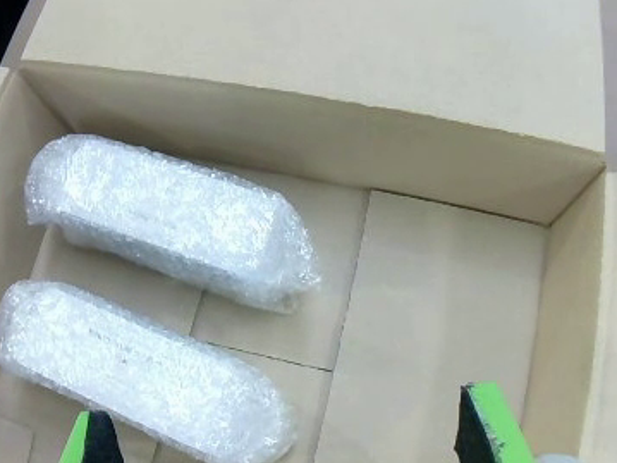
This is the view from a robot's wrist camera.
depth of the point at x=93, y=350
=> Around 0.31 metres.
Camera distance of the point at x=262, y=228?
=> Around 0.33 metres.
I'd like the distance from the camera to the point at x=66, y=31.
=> Around 0.34 metres.
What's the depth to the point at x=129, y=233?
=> Around 0.33 metres.
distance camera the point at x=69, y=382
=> Around 0.30 metres.
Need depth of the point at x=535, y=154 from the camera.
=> Around 0.33 metres.
